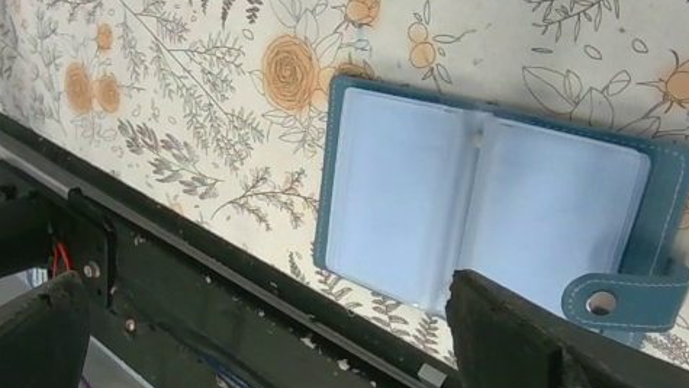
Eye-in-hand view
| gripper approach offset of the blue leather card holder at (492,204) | 8.3 centimetres |
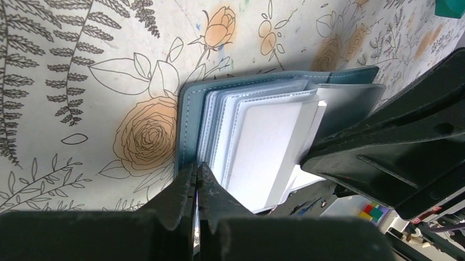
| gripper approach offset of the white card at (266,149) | 1.1 centimetres |
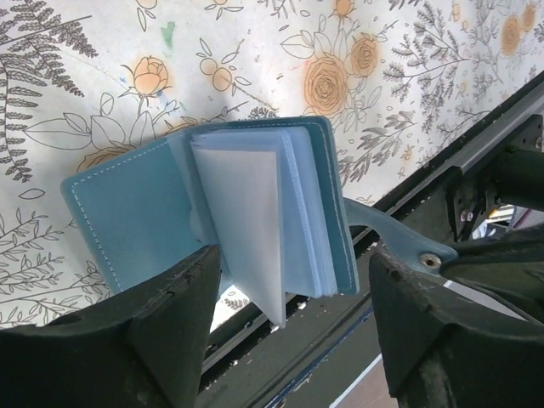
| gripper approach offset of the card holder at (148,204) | 3.4 centimetres |
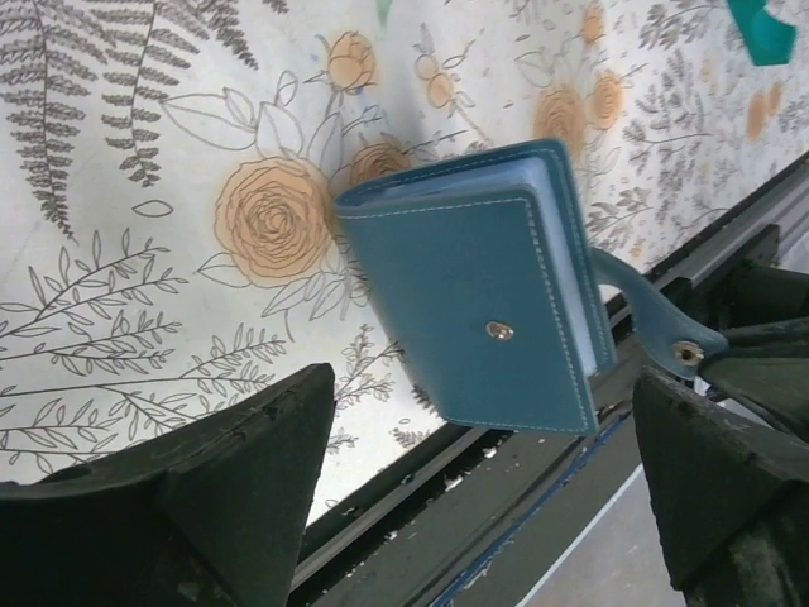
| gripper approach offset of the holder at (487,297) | 3.2 centimetres |
